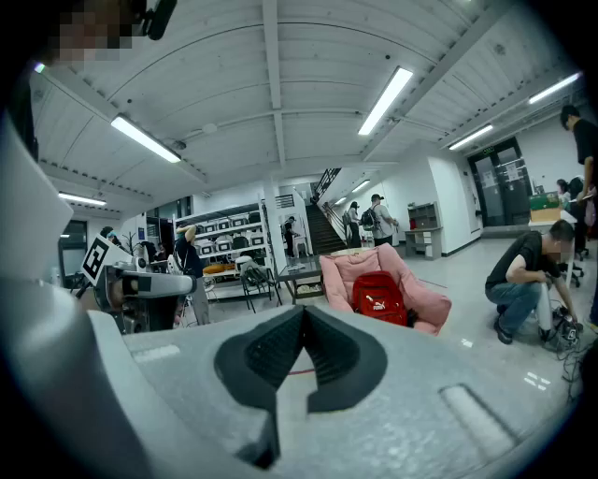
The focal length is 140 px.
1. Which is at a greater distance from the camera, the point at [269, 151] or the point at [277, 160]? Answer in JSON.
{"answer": "point at [277, 160]"}
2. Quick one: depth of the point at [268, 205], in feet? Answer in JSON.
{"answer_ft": 10.3}
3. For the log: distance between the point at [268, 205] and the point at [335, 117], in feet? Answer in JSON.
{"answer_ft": 7.3}
